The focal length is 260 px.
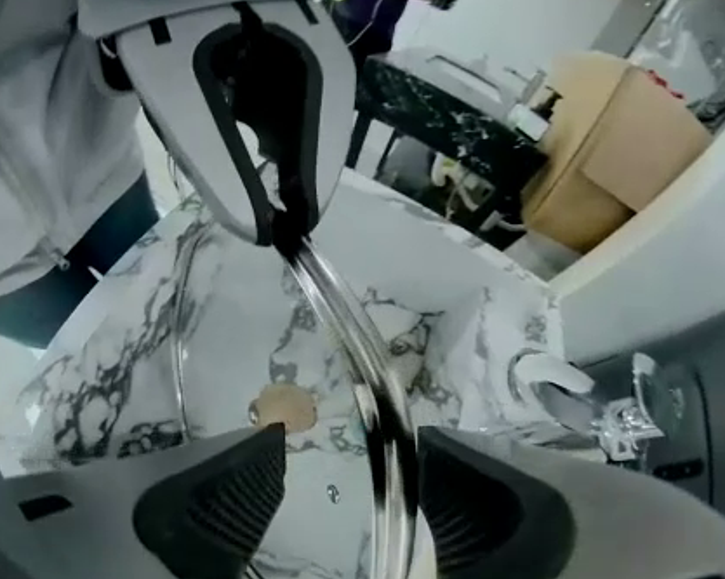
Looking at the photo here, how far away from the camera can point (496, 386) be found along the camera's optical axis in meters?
0.275

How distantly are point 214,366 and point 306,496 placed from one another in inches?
7.97

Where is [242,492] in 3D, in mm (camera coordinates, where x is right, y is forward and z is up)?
(-33, 57, -56)

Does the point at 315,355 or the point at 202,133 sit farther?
the point at 315,355

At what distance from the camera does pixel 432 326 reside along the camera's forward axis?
450 mm

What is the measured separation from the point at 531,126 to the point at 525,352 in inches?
24.11

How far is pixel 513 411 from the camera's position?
26.4cm

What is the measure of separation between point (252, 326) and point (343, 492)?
9.99 inches

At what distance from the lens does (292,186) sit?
0.325 ft

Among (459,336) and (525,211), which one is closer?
(459,336)

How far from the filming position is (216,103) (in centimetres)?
7.3

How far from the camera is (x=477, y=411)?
0.829ft

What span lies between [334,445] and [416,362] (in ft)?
0.592

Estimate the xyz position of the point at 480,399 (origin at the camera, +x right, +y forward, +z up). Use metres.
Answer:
(0.130, 0.261, -0.118)

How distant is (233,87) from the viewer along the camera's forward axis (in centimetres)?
10.5

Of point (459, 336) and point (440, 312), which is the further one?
point (440, 312)

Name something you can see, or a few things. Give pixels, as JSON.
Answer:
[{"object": "knob", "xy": [280, 407]}]

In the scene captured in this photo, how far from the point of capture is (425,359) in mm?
406
